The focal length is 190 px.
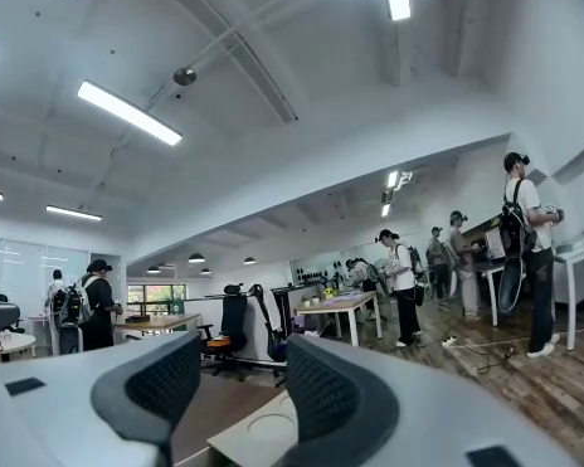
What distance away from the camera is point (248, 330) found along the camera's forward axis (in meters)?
2.312

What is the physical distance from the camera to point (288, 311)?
234.2 centimetres

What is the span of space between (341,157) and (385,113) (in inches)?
34.22

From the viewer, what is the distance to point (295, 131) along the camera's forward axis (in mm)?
2717

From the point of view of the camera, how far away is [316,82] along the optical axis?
2.286 meters

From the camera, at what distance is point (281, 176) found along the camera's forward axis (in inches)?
105.65

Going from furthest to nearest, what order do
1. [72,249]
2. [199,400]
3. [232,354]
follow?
[72,249] > [232,354] > [199,400]

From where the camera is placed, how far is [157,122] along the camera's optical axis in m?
1.499

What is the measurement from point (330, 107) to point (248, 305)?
302.3 cm

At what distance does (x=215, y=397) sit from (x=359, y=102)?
3272 mm

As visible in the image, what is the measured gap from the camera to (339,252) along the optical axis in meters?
4.923

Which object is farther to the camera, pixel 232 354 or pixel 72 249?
pixel 72 249

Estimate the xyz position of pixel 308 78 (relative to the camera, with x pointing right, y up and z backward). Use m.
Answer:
(0.319, 2.066, -2.214)

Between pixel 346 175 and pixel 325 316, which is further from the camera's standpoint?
pixel 325 316

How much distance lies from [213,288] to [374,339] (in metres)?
4.097

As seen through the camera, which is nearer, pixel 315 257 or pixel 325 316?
pixel 325 316

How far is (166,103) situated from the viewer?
2002mm

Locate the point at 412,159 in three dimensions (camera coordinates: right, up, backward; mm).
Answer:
(1423, 852, -2068)

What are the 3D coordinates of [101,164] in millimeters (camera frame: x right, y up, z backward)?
(-3605, 1446, -2436)

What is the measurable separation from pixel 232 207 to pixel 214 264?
8.984 feet

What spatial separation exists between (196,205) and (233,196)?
90.0cm

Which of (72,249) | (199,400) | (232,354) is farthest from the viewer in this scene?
(72,249)

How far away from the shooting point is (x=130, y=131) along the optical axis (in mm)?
2143
